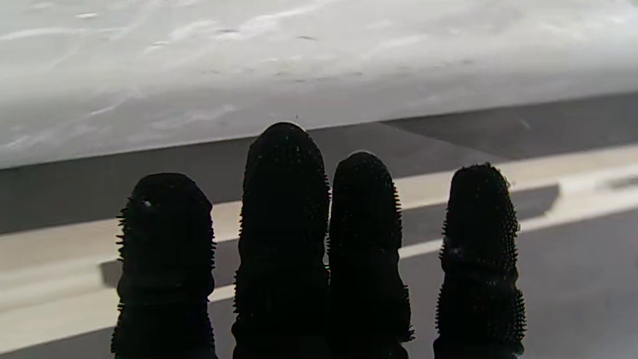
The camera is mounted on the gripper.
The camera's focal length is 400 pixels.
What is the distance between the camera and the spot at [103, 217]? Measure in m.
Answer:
approximately 0.400 metres
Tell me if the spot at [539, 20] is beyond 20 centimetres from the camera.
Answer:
yep
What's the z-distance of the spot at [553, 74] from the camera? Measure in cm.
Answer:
approximately 44.5 centimetres
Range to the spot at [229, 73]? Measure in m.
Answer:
approximately 0.295 metres
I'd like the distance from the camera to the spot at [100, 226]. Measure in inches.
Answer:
approximately 15.6 inches
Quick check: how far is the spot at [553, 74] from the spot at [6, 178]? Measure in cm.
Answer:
approximately 56.3 centimetres
